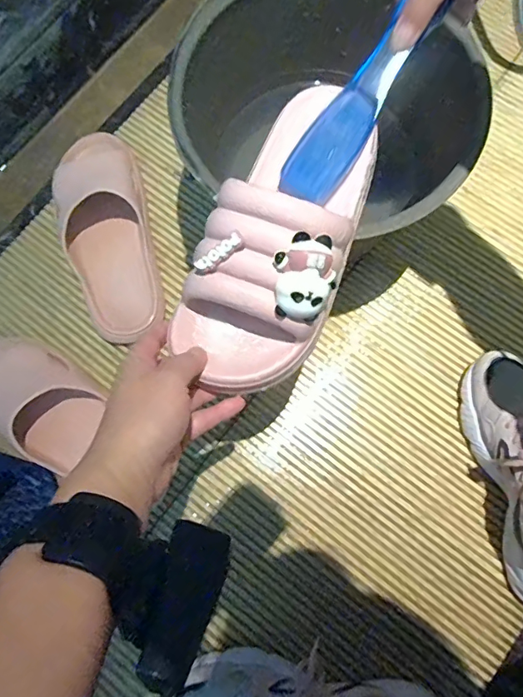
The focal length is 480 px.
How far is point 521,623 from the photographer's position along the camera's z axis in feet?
1.541

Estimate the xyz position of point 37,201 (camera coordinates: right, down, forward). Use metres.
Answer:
(-0.278, -0.183, 0.591)

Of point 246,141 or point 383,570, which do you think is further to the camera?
point 246,141

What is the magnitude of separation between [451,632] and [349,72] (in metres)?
0.588

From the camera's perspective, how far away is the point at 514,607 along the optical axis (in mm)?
472

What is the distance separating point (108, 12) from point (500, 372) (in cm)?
61.7

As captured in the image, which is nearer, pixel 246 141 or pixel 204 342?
pixel 204 342

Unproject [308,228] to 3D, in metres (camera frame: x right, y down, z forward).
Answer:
(0.029, -0.075, 0.302)

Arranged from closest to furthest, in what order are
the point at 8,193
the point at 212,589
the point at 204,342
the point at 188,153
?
the point at 212,589, the point at 204,342, the point at 188,153, the point at 8,193

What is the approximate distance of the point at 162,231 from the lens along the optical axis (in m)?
0.571

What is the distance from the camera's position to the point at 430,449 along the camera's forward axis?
512 mm

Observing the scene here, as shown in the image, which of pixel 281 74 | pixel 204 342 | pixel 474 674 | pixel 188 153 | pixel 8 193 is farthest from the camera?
pixel 8 193

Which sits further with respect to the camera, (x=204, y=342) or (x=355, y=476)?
(x=355, y=476)

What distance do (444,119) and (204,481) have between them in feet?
1.458

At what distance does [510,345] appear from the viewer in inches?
20.91

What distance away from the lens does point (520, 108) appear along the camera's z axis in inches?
23.48

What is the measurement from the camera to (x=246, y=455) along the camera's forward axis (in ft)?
1.674

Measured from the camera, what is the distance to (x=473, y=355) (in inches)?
20.96

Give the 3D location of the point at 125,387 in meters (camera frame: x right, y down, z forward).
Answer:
(-0.080, 0.023, 0.279)

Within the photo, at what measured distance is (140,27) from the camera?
61.0cm

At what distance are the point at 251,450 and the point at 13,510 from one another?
243mm

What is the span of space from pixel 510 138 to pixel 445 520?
45.3 cm

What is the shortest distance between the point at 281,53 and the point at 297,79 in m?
0.037
